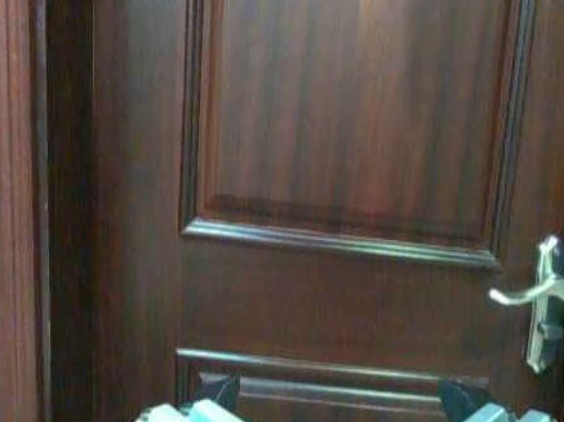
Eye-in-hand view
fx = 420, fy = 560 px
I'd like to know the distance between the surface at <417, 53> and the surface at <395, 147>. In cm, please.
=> 9.4 centimeters.
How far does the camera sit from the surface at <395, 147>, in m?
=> 0.550 meters.
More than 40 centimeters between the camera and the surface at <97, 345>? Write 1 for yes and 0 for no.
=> 1
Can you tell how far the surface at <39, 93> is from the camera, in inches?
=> 19.0 inches.
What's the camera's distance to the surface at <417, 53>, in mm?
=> 541 millimeters.
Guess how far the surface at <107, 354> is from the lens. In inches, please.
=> 23.4 inches.
